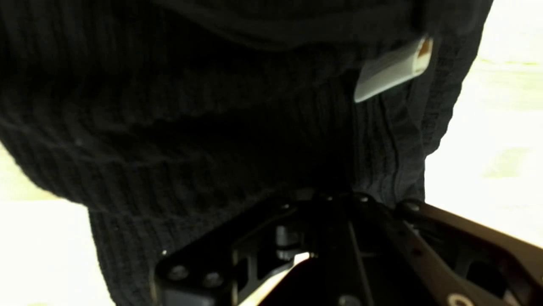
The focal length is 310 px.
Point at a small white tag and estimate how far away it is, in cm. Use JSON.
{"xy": [402, 68], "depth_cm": 12.8}
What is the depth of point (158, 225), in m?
0.136
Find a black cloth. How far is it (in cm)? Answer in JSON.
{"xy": [208, 101], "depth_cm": 11.2}
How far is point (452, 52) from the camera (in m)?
0.151
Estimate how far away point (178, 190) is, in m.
0.126
